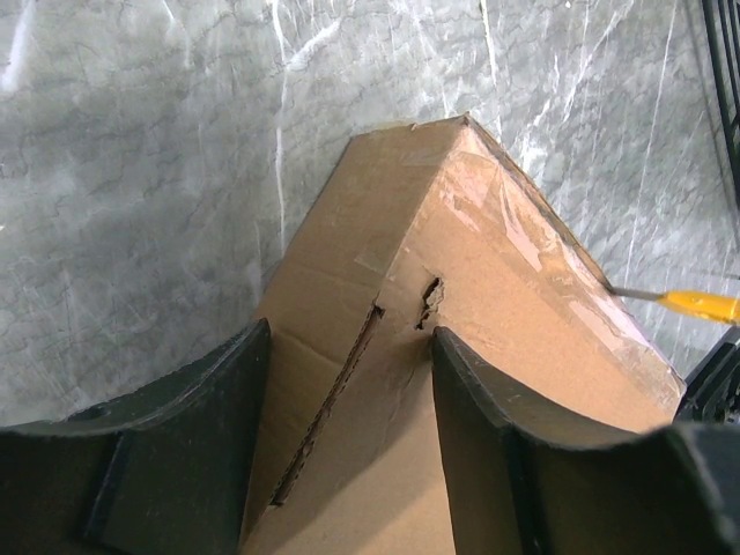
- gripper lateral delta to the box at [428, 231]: Right by 2.3 cm
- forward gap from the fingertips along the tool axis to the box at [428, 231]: 1.3 cm
